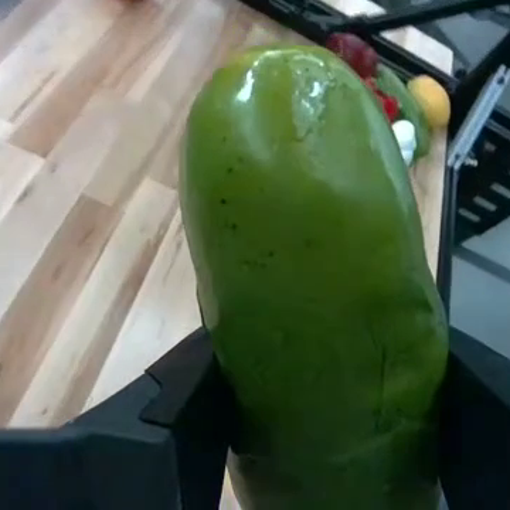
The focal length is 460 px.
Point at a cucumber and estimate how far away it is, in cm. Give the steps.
Location: (323, 312)
Edge pixels: (201, 305), (425, 263)
Size in pixels = √((425 − 201)² + (305 − 263)²) = 228 px
Physical size ≈ 4.0 cm
Distance = focal length × physical size ÷ size in pixels = 460 × 4.0 ÷ 228 = 8.1 cm
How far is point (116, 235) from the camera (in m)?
0.435
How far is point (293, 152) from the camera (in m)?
0.070
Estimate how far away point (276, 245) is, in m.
0.072
